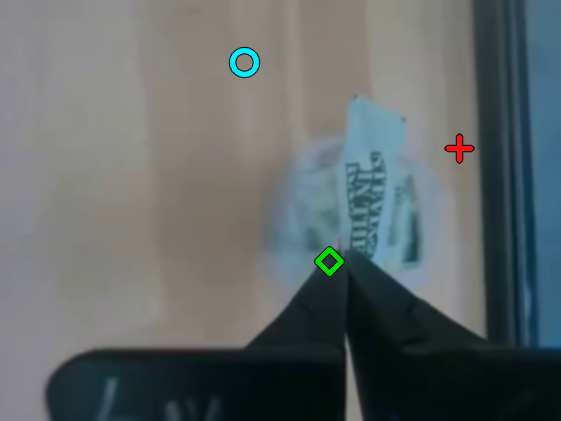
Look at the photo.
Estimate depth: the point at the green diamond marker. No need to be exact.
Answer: Around 92 mm.
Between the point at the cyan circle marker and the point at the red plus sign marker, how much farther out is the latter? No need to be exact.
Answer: Around 67 mm, I think.
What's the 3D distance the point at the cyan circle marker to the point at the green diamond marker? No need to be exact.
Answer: The distance is about 158 mm.
